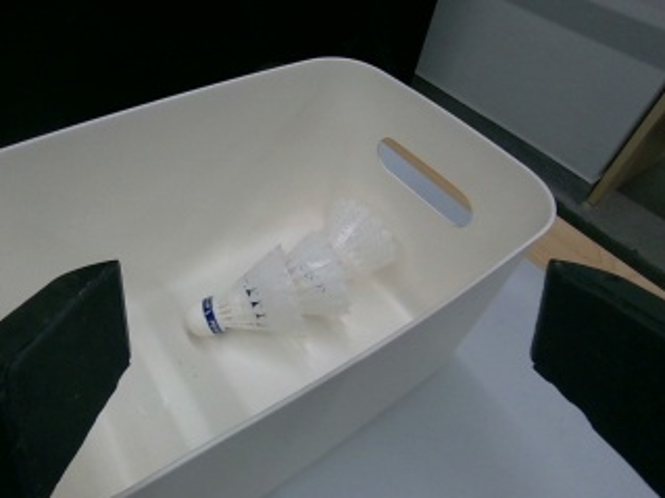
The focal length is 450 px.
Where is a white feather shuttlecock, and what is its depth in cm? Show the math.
Position in the image: (361, 238)
Endpoints: (340, 200), (376, 268)
Apparent size = √((376 - 340)² + (268 - 200)²) = 77 px
True size ≈ 5.6 cm
Depth = focal length · true size / apparent size = 450 · 5.6 / 77 = 32.7 cm
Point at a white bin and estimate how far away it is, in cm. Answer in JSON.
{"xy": [194, 180], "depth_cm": 29.7}
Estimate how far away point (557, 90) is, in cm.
125.1
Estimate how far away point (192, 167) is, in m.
0.29
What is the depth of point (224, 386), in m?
0.29
